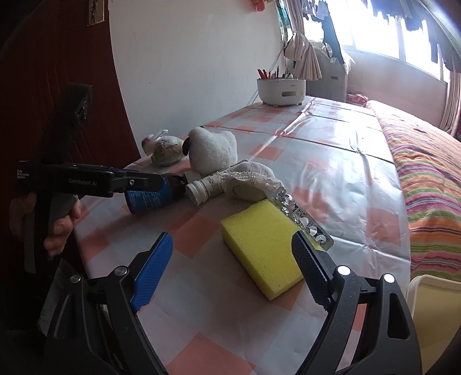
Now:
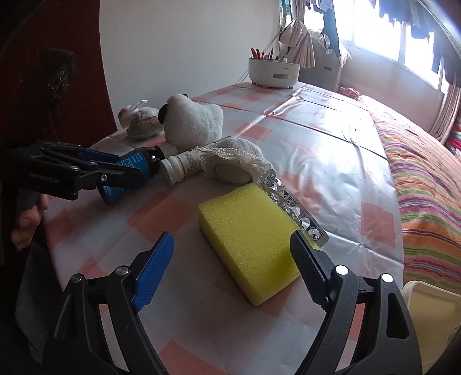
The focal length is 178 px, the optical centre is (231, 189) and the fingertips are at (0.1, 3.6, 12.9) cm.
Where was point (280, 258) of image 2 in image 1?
[290, 259]
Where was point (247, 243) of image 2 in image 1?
[260, 248]
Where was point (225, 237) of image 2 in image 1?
[243, 244]
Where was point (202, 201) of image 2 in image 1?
[224, 218]
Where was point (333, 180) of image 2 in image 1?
[340, 190]
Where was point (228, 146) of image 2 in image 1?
[243, 170]
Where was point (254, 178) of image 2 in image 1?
[268, 195]
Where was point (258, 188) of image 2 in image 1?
[271, 203]
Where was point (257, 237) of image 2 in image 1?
[269, 243]
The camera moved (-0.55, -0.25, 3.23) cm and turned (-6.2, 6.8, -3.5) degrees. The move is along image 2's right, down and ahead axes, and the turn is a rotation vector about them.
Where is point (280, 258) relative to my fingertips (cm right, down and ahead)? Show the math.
Same point in image 1: (290, 259)
Lens distortion: too large to triangulate
Depth ~ 11.2 cm
Right of the camera ~ 3.4 cm
Down from the camera ~ 4.8 cm
Offset = (right, down, depth) - fingertips = (3.4, 4.8, 11.2) - (0.1, 3.6, 12.9) = (3.3, 1.2, -1.7) cm
If I closed now, would that point be between the fingertips? maybe
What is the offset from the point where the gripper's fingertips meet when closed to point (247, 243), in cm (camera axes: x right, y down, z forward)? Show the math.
Same point in image 1: (260, 248)
Lens distortion: small
Without the rotation = (260, 248) rotated by (6.2, -6.8, 3.5) degrees = (235, 228)
Parallax in y = 228 - 243 = -15 px
Pixels from centre = 228 - 189 = 39 px
Depth = (focal length * move down - pixels from centre * move ahead) / parallax = (178 * (-0.25) - 39 * 3.23) / (-15) = (-44.5 - 125.97) / (-15) = -170.47 / (-15) = 11.4 cm
Right of the camera ~ 1.0 cm
Down from the camera ~ 3.6 cm
Offset = (right, down, depth) - fingertips = (1.0, 3.6, 11.4) - (0.1, 3.6, 12.9) = (0.9, 0.0, -1.5) cm
If I closed now, would that point be between the fingertips? yes
